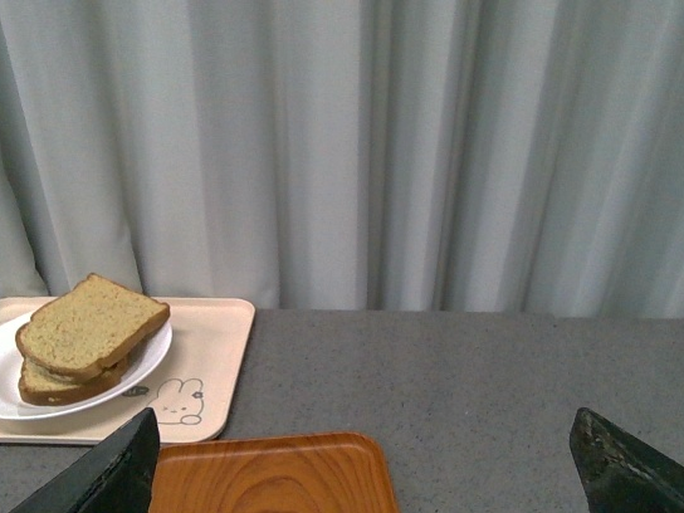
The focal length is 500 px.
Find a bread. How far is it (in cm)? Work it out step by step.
Location: (82, 332)
Edge pixels: (41, 366), (131, 291)
Apparent size = √((131 − 41)² + (366 − 291)²) = 117 px
True size ≈ 12.4 cm
Depth = focal length × true size ÷ apparent size = 500 × 12.4 ÷ 117 = 53.0 cm
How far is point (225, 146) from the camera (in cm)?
58.8
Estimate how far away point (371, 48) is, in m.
0.543
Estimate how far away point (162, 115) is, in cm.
56.7
